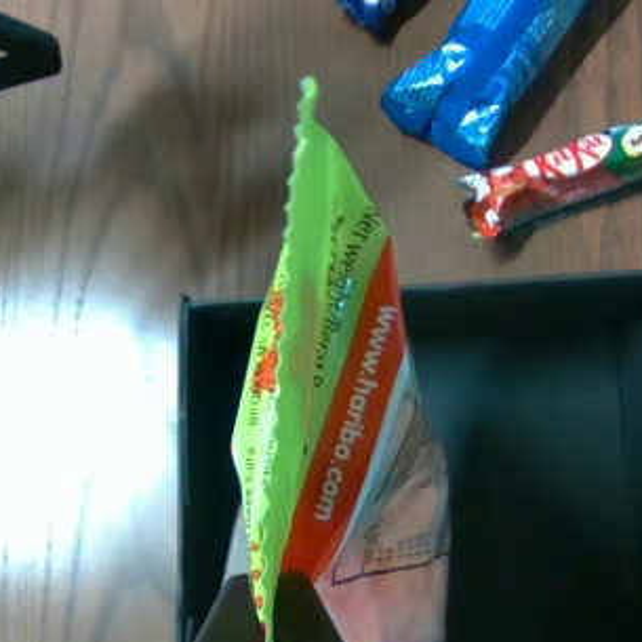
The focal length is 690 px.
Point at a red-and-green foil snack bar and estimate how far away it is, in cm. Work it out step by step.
Location: (537, 188)
Edges: (608, 130), (631, 187)
Apparent size = sqrt((631 - 608)^2 + (187 - 130)^2) = 61 px
Physical size: about 2.7 cm
Distance = focal length * physical size / apparent size = 690 * 2.7 / 61 = 30.5 cm
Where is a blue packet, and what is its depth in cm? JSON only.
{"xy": [453, 95], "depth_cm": 31.3}
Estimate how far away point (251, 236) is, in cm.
35.0
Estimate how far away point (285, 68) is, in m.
0.36
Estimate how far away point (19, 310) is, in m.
0.37
